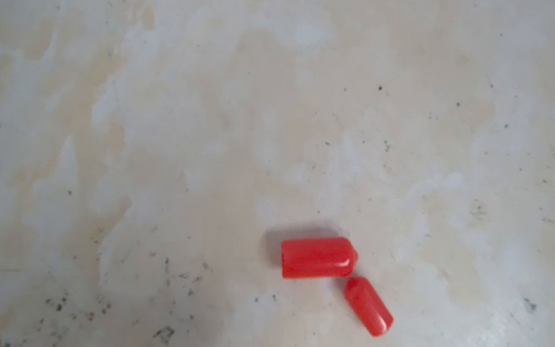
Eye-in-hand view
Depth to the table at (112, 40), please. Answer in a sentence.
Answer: The table at (112, 40) sits about 13.2 cm away.
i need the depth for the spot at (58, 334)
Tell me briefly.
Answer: Approximately 12.4 cm.
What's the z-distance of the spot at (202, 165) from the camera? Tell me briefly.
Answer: Approximately 13.2 cm.
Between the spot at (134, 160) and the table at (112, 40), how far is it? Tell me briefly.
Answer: Close to 3.8 cm.
